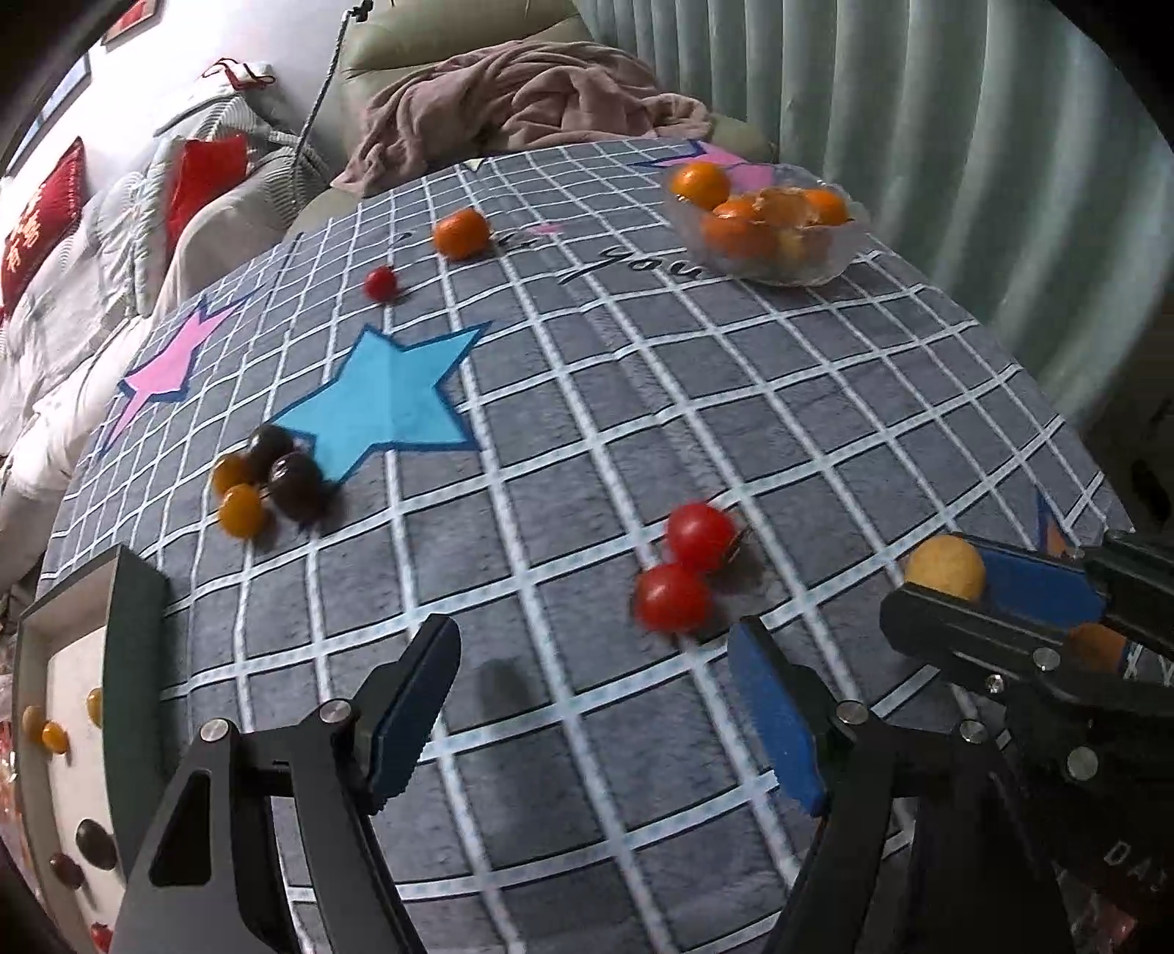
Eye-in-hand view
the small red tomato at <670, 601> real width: 22mm
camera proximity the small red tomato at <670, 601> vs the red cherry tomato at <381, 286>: the small red tomato
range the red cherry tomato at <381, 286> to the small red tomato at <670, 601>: 248mm
